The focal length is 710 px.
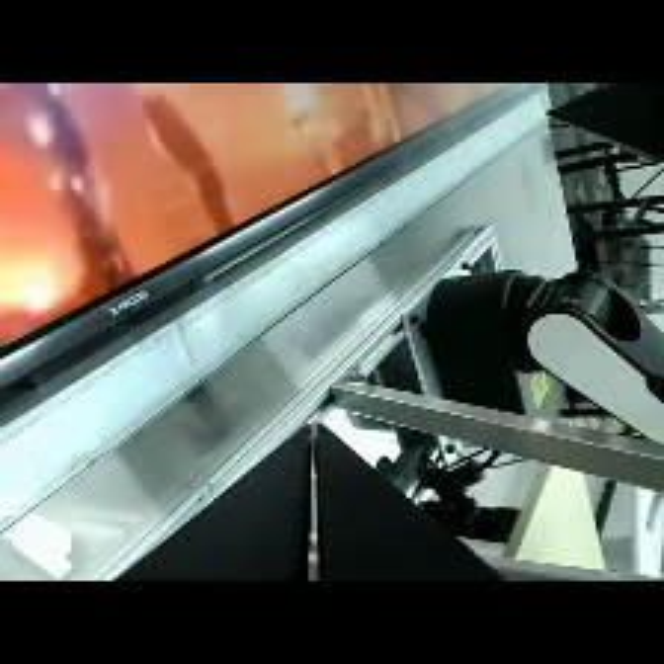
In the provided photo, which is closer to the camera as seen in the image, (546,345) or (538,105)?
(546,345)

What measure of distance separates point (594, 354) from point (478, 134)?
1.161 ft

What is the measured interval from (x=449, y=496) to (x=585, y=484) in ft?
1.266

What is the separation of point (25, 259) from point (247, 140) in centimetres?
19.2

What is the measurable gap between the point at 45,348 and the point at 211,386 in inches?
4.40

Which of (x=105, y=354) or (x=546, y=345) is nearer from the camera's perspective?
(x=105, y=354)

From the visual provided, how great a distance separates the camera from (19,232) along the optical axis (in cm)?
33.5

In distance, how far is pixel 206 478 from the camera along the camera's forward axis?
1.362ft

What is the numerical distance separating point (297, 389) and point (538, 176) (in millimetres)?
633

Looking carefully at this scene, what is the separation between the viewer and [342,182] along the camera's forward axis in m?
0.578

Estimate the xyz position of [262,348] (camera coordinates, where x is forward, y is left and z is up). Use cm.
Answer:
(46.8, 3.1, -0.3)

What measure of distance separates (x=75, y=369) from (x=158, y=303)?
7.0cm

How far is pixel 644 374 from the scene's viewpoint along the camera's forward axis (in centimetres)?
53.2

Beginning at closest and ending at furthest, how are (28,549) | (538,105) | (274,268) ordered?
(28,549)
(274,268)
(538,105)

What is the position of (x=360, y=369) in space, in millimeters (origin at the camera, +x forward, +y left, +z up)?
(535, -38, -19)

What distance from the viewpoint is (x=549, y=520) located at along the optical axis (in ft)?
2.624

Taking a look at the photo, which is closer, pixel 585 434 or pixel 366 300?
pixel 585 434

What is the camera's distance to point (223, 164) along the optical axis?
0.457 metres

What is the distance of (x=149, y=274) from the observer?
0.404 metres

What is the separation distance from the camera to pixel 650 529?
4.483 ft

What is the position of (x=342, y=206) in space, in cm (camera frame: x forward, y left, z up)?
(57.3, -2.6, 11.1)

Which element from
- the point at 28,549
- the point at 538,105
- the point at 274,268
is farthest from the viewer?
the point at 538,105

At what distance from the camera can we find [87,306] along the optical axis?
0.368 meters
